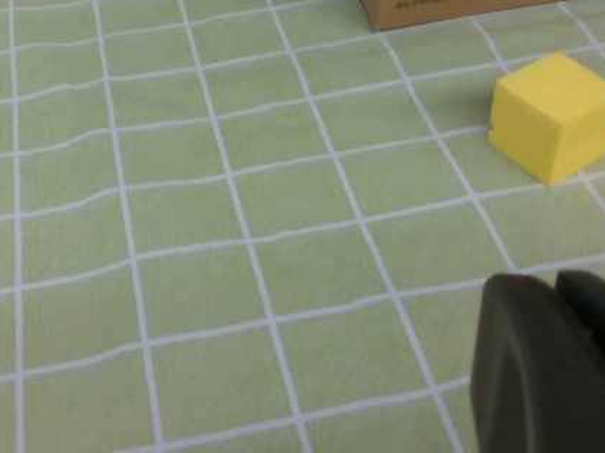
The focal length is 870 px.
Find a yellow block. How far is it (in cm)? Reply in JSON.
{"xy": [554, 116], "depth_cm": 35.8}
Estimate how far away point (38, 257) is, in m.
0.372
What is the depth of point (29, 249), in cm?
37.6
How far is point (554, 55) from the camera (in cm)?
38.6
